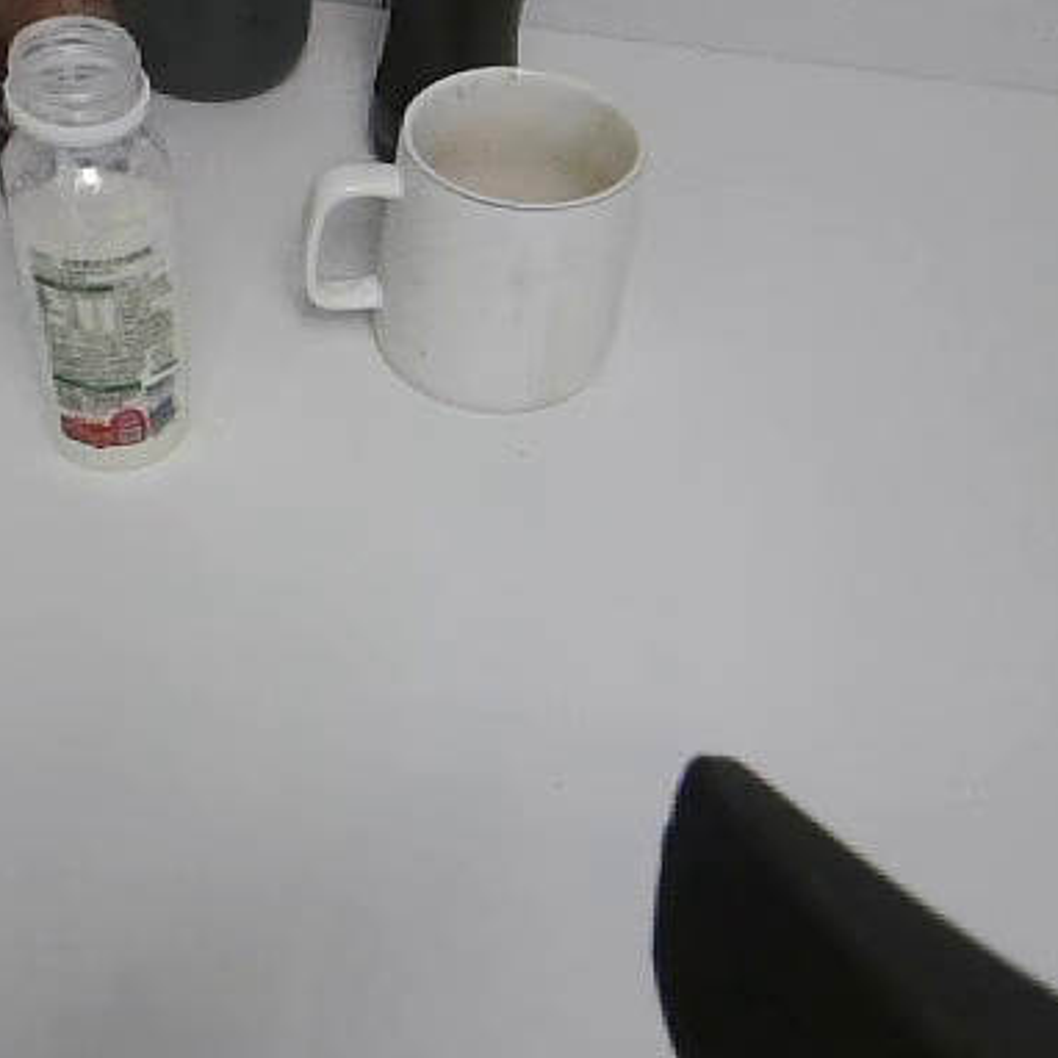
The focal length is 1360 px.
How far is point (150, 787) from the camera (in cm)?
38.7
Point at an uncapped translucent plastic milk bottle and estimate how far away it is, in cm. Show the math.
Pixel: (95, 247)
Edges: (13, 245), (170, 225)
Apparent size = sqrt((170 - 13)^2 + (245 - 225)^2) = 158 px
True size: about 4.6 cm
Depth = focal length * true size / apparent size = 1360 * 4.6 / 158 = 39.6 cm
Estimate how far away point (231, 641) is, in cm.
41.9
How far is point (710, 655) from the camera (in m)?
0.423
